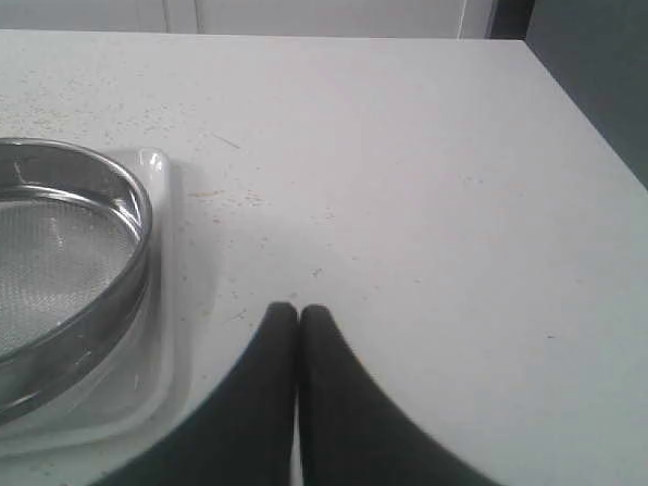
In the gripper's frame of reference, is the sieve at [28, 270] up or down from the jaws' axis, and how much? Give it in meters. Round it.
Go 0.09 m down.
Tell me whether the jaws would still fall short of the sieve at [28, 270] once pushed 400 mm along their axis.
No
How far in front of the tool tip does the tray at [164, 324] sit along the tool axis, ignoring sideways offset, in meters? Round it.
About 0.17 m along the axis.
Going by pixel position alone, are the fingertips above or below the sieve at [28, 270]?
In the picture, the fingertips are below the sieve at [28, 270].
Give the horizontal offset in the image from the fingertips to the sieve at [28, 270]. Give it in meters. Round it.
About 0.17 m left, I think.
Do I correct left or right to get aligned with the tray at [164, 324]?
The tray at [164, 324]? left.
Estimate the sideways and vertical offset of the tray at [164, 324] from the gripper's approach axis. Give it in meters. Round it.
Move 0.08 m left and 0.11 m down.
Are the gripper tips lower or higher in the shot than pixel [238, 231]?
In the shot, the gripper tips appear lower than pixel [238, 231].
